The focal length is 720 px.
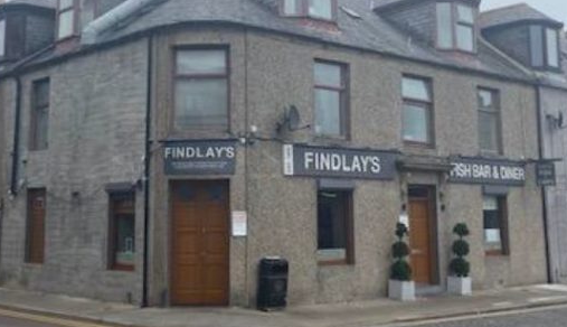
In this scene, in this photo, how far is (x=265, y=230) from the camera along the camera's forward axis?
52.9 ft

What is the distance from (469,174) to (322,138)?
5.30 metres

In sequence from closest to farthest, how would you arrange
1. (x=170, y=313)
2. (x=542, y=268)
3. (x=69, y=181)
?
1. (x=170, y=313)
2. (x=69, y=181)
3. (x=542, y=268)

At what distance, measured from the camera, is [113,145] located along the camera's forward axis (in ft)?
56.7

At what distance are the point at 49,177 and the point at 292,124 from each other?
279 inches

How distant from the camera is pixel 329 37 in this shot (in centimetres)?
1822

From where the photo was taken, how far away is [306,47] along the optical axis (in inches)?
692

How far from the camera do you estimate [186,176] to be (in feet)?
52.4

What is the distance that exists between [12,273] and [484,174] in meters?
13.7

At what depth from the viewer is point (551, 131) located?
23.3m

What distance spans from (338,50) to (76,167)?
24.0ft

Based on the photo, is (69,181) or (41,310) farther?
(69,181)

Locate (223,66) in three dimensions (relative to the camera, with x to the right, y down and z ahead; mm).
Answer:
(-1394, -2232, 16586)

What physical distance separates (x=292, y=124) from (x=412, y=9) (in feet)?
25.0

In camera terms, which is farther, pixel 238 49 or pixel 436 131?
pixel 436 131

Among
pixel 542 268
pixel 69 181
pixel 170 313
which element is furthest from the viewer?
pixel 542 268

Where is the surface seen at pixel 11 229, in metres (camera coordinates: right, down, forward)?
(-7.72, 1.86, 20.33)

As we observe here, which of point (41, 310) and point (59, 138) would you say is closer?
point (41, 310)

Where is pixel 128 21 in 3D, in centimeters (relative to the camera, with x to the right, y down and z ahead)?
(-392, -356, 1812)

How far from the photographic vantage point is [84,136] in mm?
18254

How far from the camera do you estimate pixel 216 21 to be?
53.6ft

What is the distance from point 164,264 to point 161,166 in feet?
7.20

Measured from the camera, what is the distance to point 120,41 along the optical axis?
1733cm
